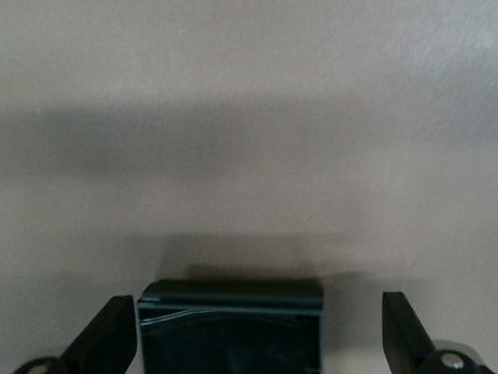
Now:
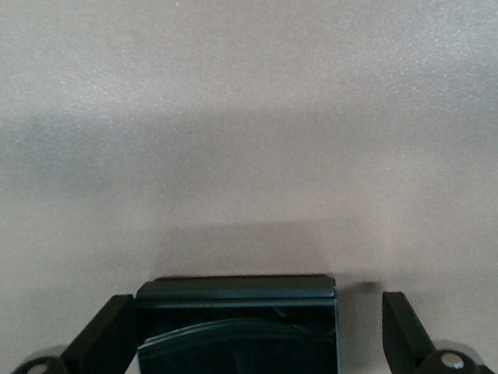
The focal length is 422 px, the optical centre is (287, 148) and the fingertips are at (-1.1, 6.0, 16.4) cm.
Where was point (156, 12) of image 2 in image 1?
[161, 6]
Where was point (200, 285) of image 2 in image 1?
[200, 288]
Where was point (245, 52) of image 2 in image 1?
[248, 46]
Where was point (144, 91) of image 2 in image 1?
[152, 82]
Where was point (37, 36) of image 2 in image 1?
[46, 25]
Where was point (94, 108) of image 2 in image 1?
[106, 96]
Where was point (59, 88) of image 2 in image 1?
[72, 76]
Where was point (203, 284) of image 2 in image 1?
[203, 287]
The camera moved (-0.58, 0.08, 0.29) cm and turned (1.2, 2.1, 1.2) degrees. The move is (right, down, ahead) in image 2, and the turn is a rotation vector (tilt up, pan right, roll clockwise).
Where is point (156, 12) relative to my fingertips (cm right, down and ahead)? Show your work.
Match in image 1: (161, 6)
Lens distortion: small
Without the rotation = (161, 6) rotated by (-1.2, -2.1, -1.2) degrees = (142, 17)
Shift in x = 142 - 156 = -14 px
Pixels from centre = 142 - 287 = -145 px
Depth = (focal length * move right - pixels from centre * move ahead) / shift = (422 * (-0.58) - (-145) * 0.29) / (-14) = (-244.76 - (-42.05)) / (-14) = -202.71 / (-14) = 14.5 cm
Right of the camera = (x - centre x) * depth / focal length = (156 - 287) * 14.5 / 422 = -4.5 cm
Down from the camera = (y - centre y) * depth / focal length = (12 - 148) * 14.5 / 422 = -4.7 cm
Offset = (right, down, depth) - fingertips = (-4.5, -4.7, 14.5) - (-1.1, 6.0, 16.4) = (-3.4, -10.7, -1.9) cm
Between the fingers? no
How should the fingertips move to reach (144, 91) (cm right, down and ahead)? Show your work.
Match in image 1: (152, 82)
Lens distortion: small, but the shift is too small to rely on once the turn is undone
Estimated depth ≈ 15.0 cm
Right of the camera = (x - centre x) * depth / focal length = (144 - 287) * 15.0 / 422 = -5.1 cm
Down from the camera = (y - centre y) * depth / focal length = (91 - 148) * 15.0 / 422 = -2.0 cm
Offset = (right, down, depth) - fingertips = (-5.1, -2.0, 15.0) - (-1.1, 6.0, 16.4) = (-4.0, -8.0, -1.4) cm
Between the fingers? no
